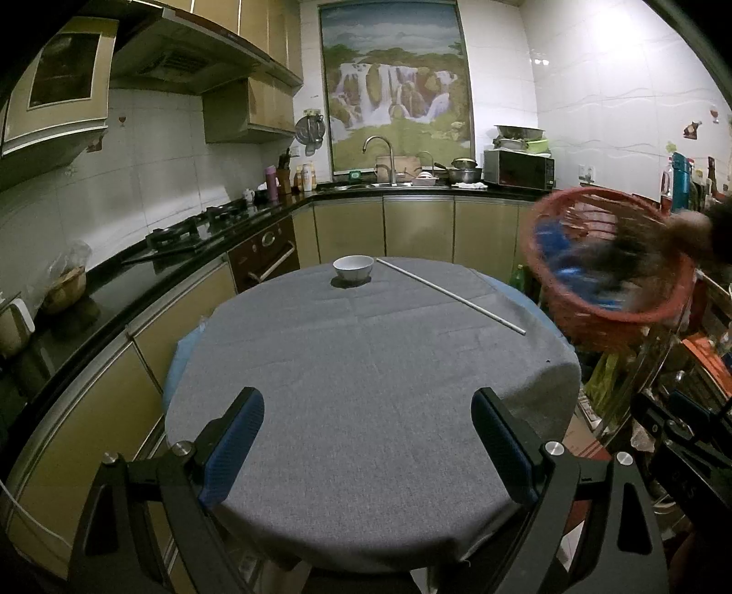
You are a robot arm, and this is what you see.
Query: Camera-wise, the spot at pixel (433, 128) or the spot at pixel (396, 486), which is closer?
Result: The spot at pixel (396, 486)
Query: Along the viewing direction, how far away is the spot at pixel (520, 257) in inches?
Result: About 63.3 inches
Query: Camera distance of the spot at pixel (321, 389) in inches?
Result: About 17.4 inches
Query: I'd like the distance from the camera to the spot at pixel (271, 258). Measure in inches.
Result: About 42.3 inches
